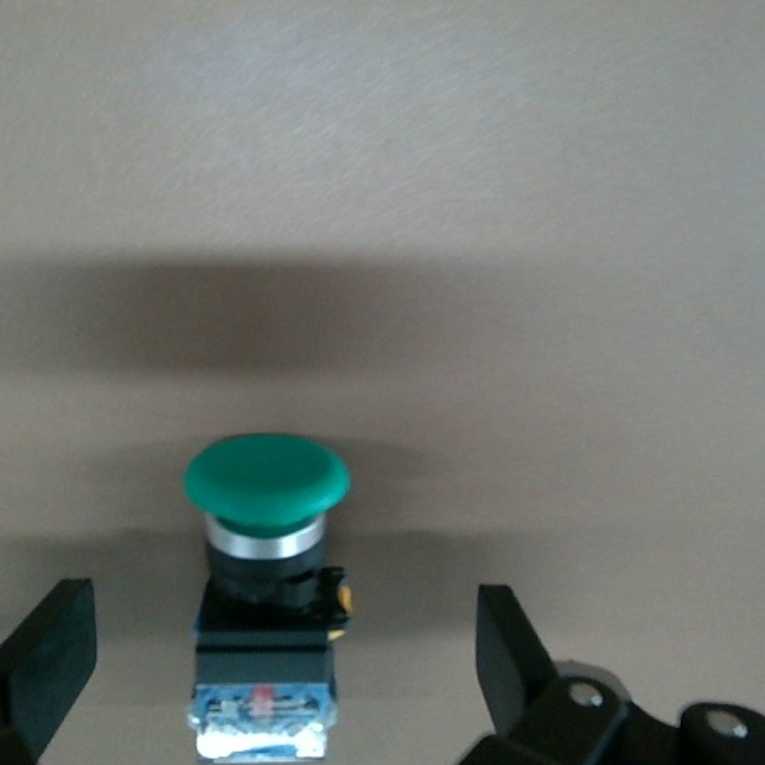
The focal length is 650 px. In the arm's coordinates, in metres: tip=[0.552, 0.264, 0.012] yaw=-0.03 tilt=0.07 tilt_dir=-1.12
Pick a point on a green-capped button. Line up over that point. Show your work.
Green-capped button: pixel (268, 582)
Spot straight below the gripper: (291, 600)
Error right in the picture ≈ -0.004 m
Error up in the picture ≈ 0.011 m
Picture right, in the arm's axes = (cos(yaw), sin(yaw)) = (cos(-0.03), sin(-0.03)) = (1.000, -0.030)
Picture up, in the arm's axes = (-sin(yaw), cos(yaw)) = (0.030, 1.000)
Move = error right × picture right + error up × picture up = -0.004 × (1.000, -0.030) + 0.011 × (0.030, 1.000) = (-0.004, 0.011) m
New position = tip + move = (0.552, 0.264) + (-0.004, 0.011) = (0.548, 0.275) m
Distance to move = √((-0.004)² + 0.011²) = 0.012 m
Already lined up (within 0.02 m)? 0.012 < 0.02, so yes
